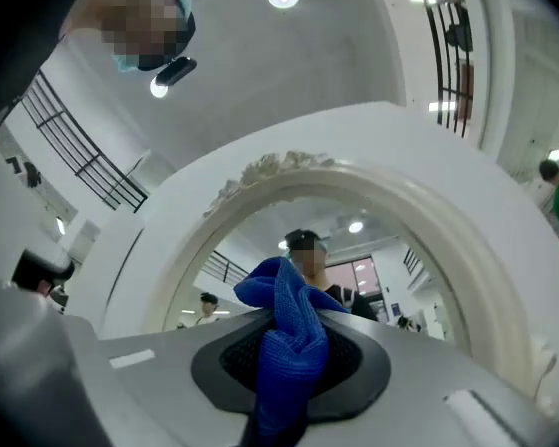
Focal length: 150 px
Input: Along the viewing direction, how far away is point [286, 277], in mm?
Output: 99
Input: Please report the distance between the lens and point [193, 243]. (Unit: mm)
Output: 315
Input: Point [348, 292] — depth, in mm?
Output: 553
Input: Which is closer to where the photo was taken from, point [293, 349] or point [430, 218]?
Output: point [293, 349]
Input: which is deeper point [275, 293] or point [297, 194]
Output: point [297, 194]
